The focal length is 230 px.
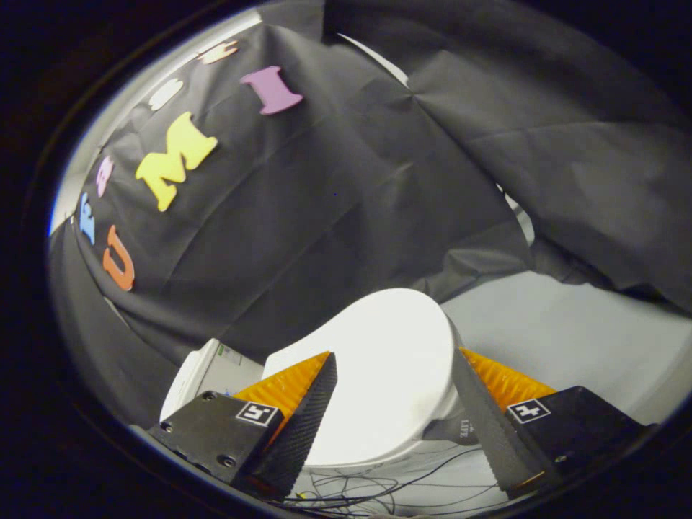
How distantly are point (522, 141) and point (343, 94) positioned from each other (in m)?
0.636

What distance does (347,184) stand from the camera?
0.854m

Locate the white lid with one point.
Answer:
(383,375)

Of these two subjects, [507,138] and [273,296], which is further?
[273,296]

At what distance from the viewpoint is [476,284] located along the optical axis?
3.061 ft

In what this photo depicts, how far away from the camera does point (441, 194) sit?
0.805m

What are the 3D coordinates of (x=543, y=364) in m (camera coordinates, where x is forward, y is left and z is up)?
(0.376, -0.492, -0.324)

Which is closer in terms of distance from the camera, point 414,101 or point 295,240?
point 414,101

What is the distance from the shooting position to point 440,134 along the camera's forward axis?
669 mm

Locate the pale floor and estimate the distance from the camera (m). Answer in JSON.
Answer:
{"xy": [578, 339], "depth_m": 0.331}

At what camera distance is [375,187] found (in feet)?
2.802

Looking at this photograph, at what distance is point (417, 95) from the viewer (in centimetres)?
57.8

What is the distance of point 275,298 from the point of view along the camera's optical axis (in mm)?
1003

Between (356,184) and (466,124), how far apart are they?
480mm

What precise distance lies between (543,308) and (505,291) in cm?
22.2

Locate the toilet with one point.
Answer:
(216, 372)

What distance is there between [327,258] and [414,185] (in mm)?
483

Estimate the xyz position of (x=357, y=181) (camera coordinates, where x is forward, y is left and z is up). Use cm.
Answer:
(85.0, -3.2, 34.4)

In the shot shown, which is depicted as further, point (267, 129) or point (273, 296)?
point (273, 296)

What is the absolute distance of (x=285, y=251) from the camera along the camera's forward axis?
927 millimetres
